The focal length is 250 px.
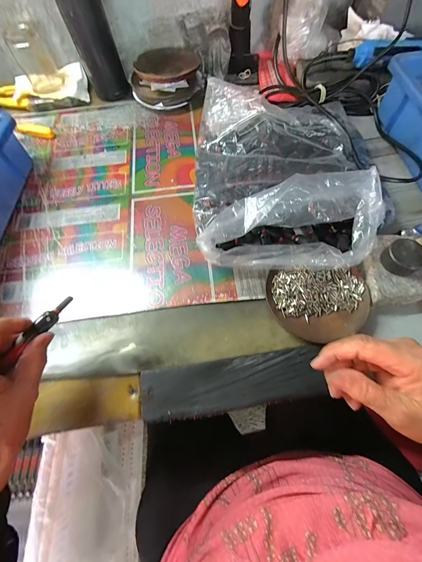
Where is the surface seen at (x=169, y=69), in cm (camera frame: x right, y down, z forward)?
(-7.5, -38.2, 44.7)

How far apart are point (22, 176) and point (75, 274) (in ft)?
0.65

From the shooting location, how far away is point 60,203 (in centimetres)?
38.1

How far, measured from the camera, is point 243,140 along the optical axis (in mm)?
365

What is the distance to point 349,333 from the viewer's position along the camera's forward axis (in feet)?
0.89

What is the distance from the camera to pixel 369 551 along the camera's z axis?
0.608 ft

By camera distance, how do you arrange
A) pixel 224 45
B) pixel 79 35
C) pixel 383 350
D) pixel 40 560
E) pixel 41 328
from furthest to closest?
pixel 224 45, pixel 79 35, pixel 40 560, pixel 41 328, pixel 383 350

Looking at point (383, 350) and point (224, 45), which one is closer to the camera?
point (383, 350)

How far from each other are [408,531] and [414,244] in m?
0.26

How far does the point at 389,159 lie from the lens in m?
0.40

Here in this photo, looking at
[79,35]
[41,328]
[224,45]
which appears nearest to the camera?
[41,328]

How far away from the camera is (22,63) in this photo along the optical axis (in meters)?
0.44

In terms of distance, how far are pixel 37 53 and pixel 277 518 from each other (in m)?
0.75

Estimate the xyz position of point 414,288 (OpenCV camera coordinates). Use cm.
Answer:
(22.6, 0.9, 27.6)

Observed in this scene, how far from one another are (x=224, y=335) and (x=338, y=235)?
201 mm

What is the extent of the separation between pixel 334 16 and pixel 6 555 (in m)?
0.87

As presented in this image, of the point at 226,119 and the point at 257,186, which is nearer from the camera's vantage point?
the point at 257,186

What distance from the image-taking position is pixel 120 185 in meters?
0.39

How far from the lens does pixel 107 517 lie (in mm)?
514

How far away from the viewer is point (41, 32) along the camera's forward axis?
43.2cm

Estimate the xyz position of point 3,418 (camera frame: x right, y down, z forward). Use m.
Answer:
(-0.150, 0.100, 0.180)

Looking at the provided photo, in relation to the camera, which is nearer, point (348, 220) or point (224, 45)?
point (348, 220)

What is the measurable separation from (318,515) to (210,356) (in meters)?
0.17
